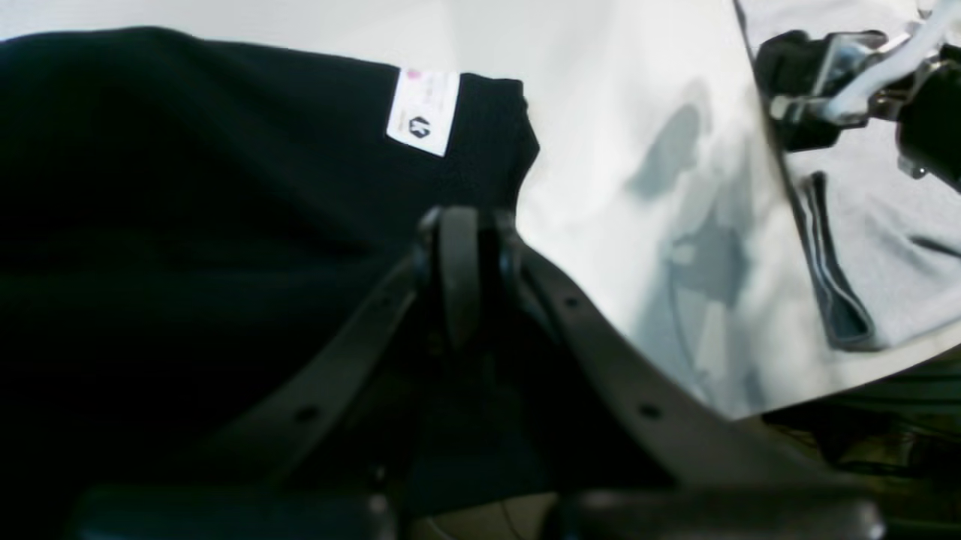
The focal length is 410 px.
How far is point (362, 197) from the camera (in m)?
0.21
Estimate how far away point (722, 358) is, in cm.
27.0
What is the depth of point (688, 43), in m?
0.33
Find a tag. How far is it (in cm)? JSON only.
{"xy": [425, 94], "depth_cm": 23.2}
